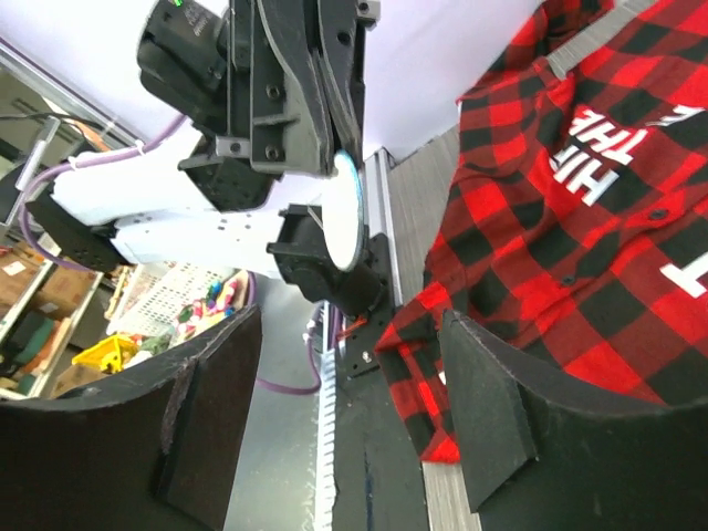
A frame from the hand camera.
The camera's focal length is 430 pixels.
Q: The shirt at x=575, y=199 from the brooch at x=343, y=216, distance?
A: The distance is about 325 mm.
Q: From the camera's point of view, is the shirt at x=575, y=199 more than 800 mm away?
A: no
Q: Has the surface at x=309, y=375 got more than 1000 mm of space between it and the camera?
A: no
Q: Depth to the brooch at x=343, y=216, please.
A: It's about 154 mm away.
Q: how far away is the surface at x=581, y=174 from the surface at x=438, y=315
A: The distance is about 185 mm.
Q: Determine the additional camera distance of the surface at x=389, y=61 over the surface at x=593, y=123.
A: Depth difference is 218 mm.
